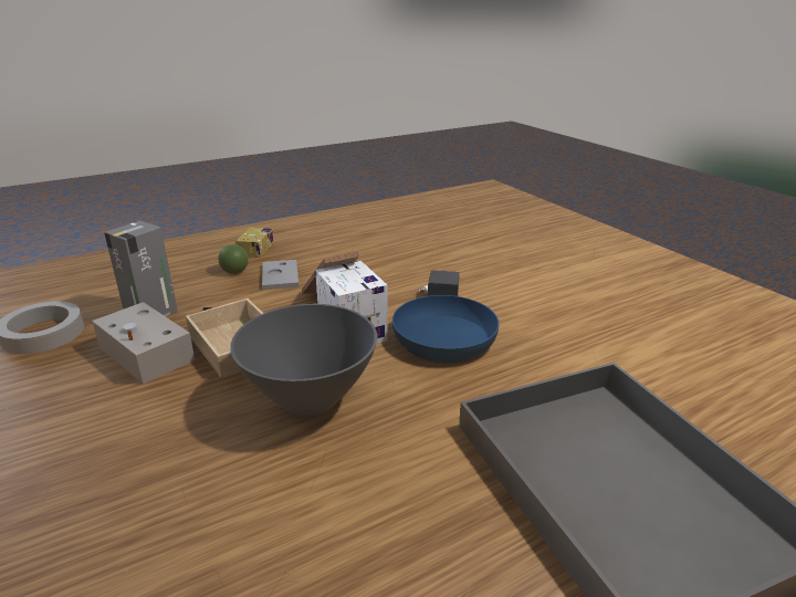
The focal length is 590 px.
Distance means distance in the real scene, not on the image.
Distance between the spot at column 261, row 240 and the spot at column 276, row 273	10.0 centimeters
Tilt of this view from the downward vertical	62 deg
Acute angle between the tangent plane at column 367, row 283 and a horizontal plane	2 deg
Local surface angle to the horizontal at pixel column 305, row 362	55 deg
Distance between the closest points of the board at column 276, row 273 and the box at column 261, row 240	3.9 centimeters
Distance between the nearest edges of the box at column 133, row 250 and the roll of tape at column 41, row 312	5.5 centimeters
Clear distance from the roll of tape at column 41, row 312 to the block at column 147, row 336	5.0 centimeters
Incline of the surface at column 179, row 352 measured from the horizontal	90 deg
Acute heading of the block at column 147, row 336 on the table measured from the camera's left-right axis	42 deg
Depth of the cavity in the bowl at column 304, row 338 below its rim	8.1 centimeters
